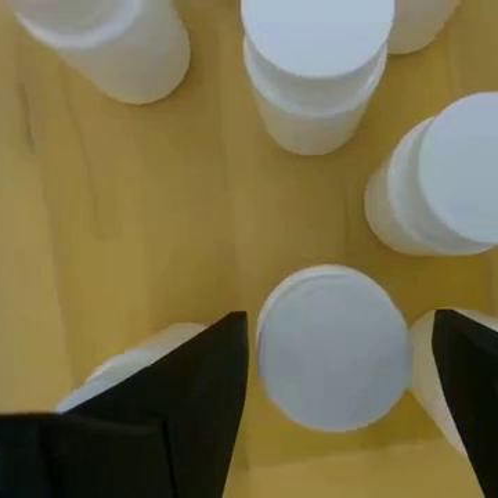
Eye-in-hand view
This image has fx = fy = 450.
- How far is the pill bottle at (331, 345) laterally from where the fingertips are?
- left: 0.4cm
